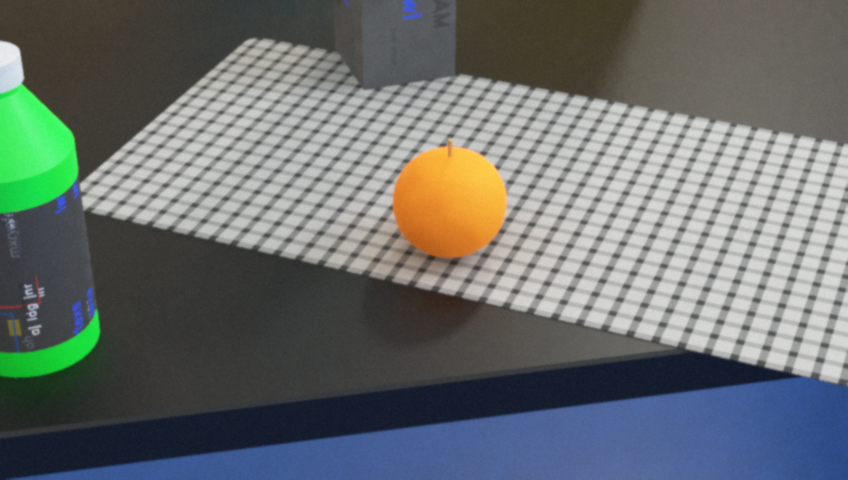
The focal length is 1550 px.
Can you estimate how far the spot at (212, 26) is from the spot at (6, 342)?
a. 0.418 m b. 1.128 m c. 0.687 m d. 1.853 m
a.
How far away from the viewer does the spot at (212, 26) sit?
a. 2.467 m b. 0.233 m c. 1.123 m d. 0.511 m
c.
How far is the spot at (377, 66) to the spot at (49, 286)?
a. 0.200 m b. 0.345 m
b.
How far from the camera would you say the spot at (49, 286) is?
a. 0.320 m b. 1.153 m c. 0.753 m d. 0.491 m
c.
